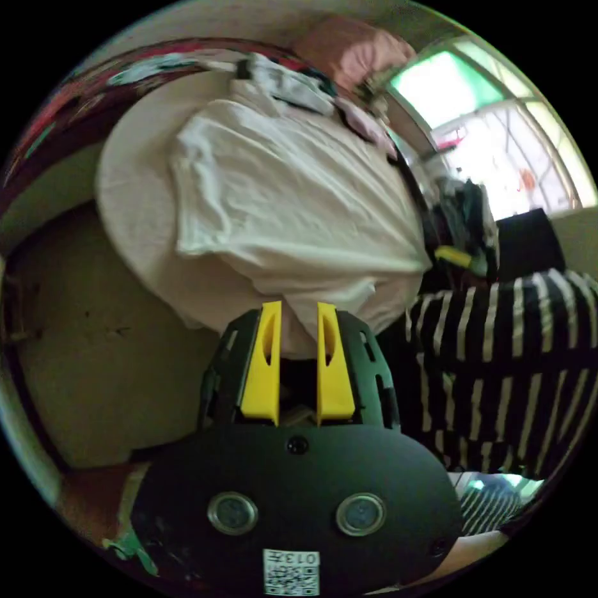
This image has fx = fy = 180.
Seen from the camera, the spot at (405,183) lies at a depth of 0.611m.
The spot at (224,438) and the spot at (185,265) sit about 0.197m from each other.
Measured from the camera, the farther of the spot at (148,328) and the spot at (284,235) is the spot at (284,235).
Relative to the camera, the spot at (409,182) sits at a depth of 0.609m.
